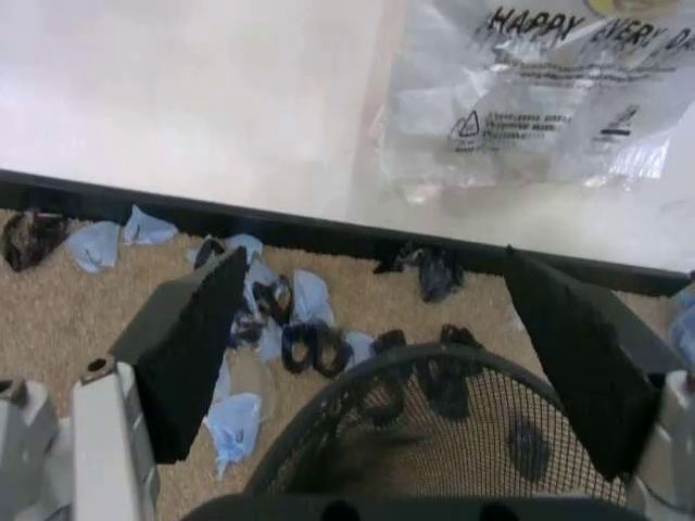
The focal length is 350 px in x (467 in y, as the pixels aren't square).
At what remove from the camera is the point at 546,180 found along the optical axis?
13.57 inches

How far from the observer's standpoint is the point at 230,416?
1.292 ft

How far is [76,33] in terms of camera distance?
29.9 cm

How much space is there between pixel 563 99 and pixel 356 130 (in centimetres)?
19.0

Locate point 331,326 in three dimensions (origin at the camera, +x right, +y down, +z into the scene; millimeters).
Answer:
(-16, 63, 470)

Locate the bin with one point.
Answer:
(434, 435)

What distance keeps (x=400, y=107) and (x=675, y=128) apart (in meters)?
0.36

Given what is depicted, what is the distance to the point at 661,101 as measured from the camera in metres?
0.34

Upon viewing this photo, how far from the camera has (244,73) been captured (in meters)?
0.33

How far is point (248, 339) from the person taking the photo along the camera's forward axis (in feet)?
1.42

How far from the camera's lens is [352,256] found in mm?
515

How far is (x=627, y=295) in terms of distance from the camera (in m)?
0.61

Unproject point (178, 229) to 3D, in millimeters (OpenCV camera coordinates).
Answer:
(-215, -33, 459)

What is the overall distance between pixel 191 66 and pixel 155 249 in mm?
204

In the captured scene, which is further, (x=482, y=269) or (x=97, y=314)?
(x=482, y=269)

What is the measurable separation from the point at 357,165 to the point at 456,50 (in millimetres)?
178

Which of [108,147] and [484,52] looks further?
[108,147]

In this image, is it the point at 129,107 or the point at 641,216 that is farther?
the point at 641,216
